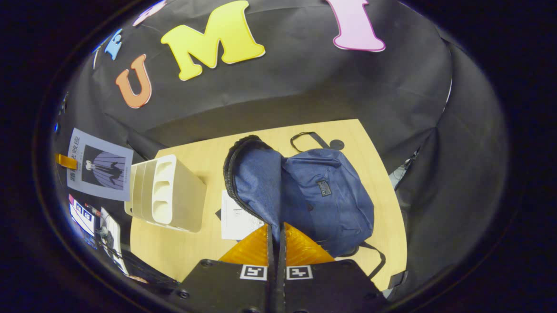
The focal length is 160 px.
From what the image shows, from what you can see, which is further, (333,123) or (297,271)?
(333,123)

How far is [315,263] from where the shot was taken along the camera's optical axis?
0.237ft

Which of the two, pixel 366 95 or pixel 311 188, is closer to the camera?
pixel 311 188

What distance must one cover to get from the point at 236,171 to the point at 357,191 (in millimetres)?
331

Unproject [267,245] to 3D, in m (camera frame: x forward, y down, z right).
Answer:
(0.097, 0.074, -0.008)

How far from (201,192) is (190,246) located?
0.238 metres

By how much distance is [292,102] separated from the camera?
0.566 metres

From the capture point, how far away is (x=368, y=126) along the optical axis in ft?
2.105

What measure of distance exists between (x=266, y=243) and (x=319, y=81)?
56.4 cm

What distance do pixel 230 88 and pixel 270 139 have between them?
28.8cm

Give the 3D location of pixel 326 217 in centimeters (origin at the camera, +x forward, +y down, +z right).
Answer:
(34.5, 16.6, 12.0)

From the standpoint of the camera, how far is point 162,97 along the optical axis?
1.752 feet

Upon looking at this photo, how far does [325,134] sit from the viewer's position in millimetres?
608

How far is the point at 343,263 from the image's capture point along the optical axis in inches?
2.50

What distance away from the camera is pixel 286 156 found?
57.1 cm

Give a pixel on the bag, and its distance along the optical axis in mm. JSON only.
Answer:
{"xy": [316, 193], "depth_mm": 396}

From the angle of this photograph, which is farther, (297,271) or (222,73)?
(222,73)

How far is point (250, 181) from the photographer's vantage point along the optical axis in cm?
15.9
